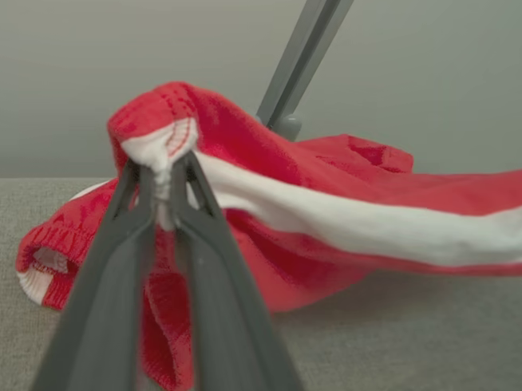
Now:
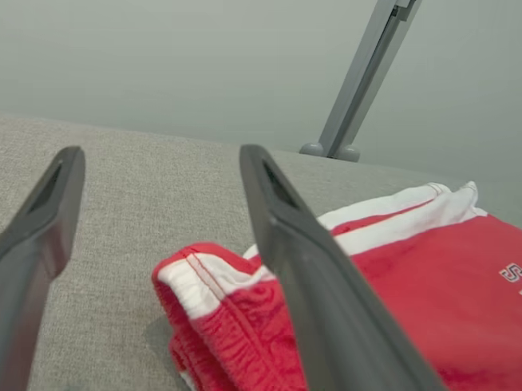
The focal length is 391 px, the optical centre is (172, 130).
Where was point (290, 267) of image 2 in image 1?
on the gripper
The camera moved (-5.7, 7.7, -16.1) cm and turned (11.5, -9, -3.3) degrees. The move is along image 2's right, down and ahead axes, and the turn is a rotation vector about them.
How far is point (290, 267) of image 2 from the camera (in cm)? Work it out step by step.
In image 1: it moves with the camera, so can't triangulate
Depth ≈ 7.4 cm
